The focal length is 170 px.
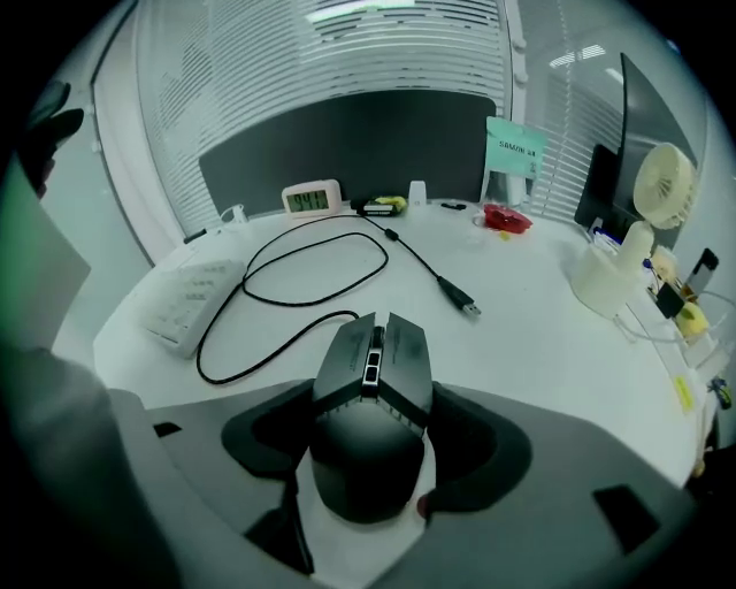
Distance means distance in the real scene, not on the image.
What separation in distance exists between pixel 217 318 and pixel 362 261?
0.684 feet

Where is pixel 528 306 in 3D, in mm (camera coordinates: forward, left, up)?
(157, -179, -11)

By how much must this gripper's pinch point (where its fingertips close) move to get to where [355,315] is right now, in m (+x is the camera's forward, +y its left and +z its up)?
(0.061, 0.006, 0.034)

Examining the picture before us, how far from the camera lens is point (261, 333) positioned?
6.44 inches

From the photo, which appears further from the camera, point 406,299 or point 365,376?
point 406,299

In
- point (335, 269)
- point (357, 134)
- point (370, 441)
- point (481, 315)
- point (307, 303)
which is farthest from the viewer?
point (357, 134)

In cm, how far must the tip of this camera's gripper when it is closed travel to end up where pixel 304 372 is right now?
5.4

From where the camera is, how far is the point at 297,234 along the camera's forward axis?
0.335 m

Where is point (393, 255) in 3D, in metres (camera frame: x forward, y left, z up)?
(0.242, -0.034, 0.057)

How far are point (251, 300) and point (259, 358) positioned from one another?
0.093 m

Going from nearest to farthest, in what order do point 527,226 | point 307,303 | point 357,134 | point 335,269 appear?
point 307,303, point 335,269, point 527,226, point 357,134

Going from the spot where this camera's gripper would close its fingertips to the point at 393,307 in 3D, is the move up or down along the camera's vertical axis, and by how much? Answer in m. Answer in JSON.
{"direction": "up", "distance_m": 0.042}

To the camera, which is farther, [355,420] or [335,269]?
[335,269]

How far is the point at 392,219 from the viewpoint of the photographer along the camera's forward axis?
34.2 centimetres

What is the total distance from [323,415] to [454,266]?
0.219 m

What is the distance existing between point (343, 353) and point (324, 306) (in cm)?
9.0

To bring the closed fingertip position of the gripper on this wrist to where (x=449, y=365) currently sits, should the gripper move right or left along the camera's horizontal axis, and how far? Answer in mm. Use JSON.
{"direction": "right", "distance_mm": 70}

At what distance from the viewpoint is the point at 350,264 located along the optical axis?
237 millimetres

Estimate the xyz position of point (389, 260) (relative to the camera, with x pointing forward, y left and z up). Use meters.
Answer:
(0.236, -0.027, 0.049)

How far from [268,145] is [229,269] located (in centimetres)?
38.0

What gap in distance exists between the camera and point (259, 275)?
0.788ft

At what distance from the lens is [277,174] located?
0.380 m

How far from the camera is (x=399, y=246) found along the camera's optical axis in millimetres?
259

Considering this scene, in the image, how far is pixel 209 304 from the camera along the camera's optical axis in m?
0.162

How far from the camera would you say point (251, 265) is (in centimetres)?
26.7

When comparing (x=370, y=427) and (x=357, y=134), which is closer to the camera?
(x=370, y=427)

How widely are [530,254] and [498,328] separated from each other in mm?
197
